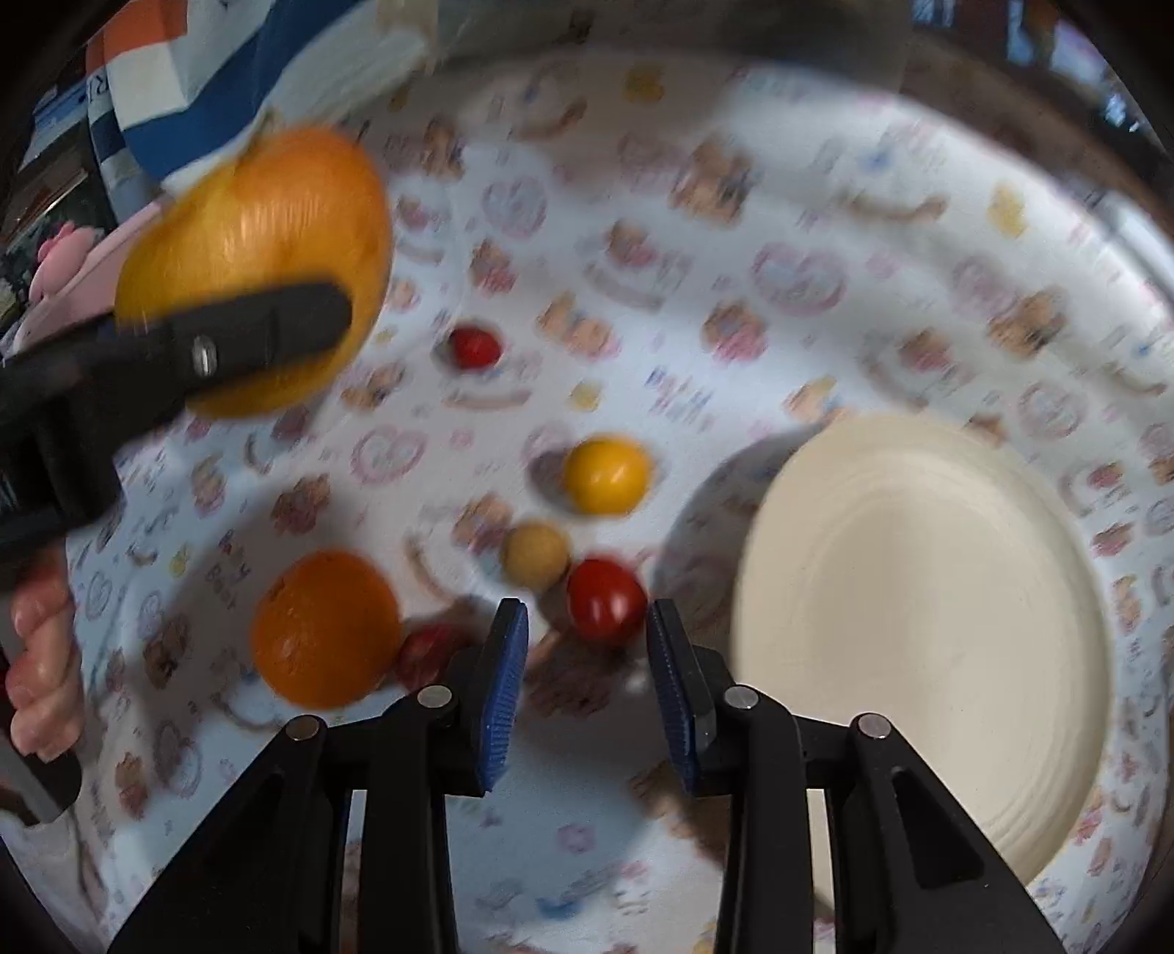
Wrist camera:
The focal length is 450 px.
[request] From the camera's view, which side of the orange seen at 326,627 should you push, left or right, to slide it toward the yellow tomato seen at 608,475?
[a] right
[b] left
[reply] b
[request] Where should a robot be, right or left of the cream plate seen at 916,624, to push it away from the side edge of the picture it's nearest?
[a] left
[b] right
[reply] b
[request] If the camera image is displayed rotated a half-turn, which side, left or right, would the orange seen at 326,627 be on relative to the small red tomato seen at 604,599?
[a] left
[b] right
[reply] b
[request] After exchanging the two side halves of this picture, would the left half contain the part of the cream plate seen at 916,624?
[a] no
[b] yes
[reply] b
